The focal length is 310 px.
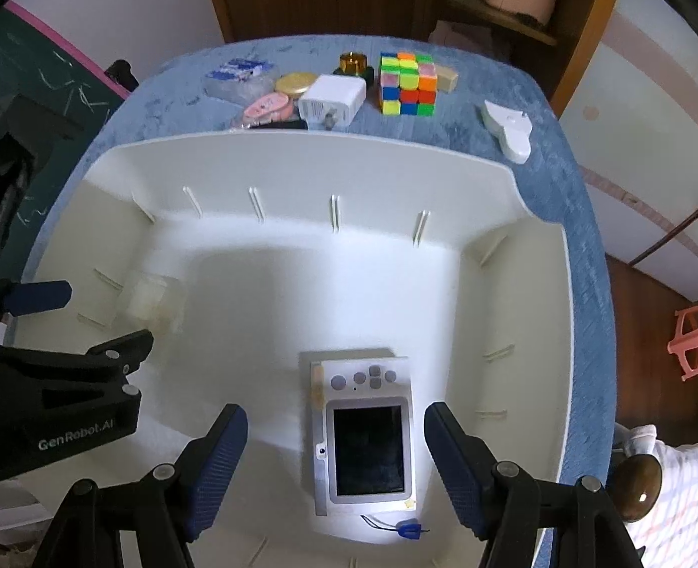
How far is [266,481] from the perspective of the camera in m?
0.156

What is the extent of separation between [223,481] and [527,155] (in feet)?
1.095

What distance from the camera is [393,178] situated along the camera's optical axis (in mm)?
169

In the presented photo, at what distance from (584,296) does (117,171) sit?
381mm

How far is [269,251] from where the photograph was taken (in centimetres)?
21.7

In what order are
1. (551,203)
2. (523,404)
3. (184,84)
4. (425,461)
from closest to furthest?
(523,404) < (425,461) < (551,203) < (184,84)

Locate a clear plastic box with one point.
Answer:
(150, 301)

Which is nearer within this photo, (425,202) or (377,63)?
(425,202)

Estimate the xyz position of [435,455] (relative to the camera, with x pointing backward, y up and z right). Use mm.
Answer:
(-94, -59, 31)

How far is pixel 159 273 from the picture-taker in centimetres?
21.4

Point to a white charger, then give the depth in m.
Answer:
(332, 98), 0.253 m

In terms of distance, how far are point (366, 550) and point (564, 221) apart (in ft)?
1.003

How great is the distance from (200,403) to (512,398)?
0.621 ft

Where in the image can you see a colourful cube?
(405,83)

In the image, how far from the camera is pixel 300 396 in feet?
0.582

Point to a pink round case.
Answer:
(267, 108)

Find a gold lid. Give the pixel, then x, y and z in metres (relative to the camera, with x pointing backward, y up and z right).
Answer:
[297, 83], at (-0.290, 0.227, -0.053)

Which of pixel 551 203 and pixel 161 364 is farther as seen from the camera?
pixel 551 203

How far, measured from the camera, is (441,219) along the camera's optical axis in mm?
191

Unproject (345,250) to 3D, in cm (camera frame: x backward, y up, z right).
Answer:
(-21.6, 2.4, -0.2)

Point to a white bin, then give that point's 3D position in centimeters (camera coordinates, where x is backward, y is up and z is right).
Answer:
(282, 158), at (-16.8, 7.4, -3.7)

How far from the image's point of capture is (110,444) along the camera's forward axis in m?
0.160

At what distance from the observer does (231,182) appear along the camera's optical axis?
0.193m
